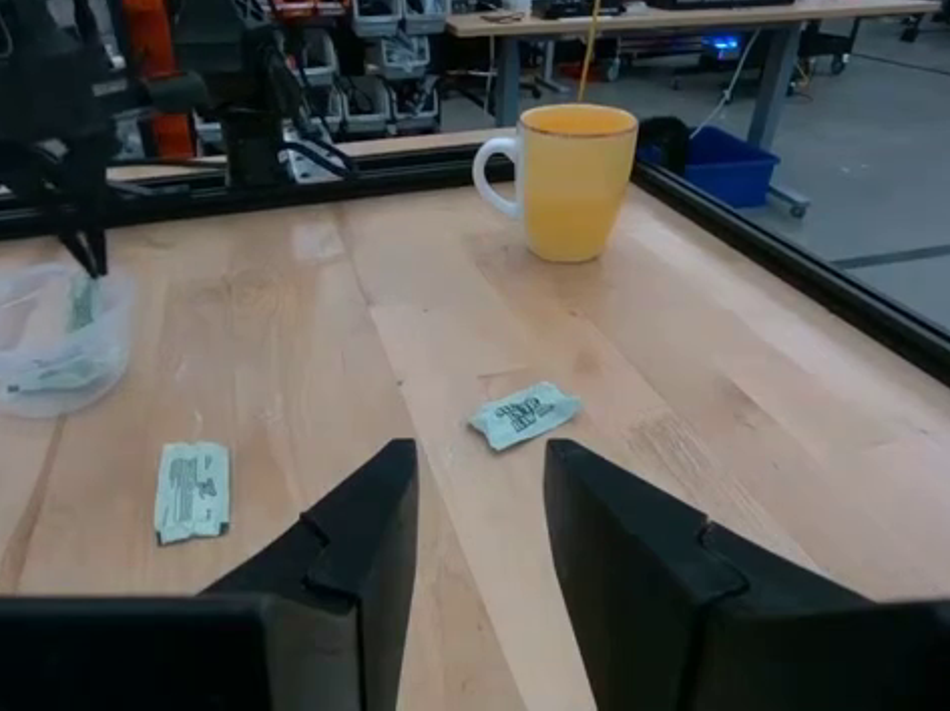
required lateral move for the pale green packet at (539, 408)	right
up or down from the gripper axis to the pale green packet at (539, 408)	down
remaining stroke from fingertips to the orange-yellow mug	36 centimetres
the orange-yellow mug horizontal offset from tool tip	right by 9 centimetres
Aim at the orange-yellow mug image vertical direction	up
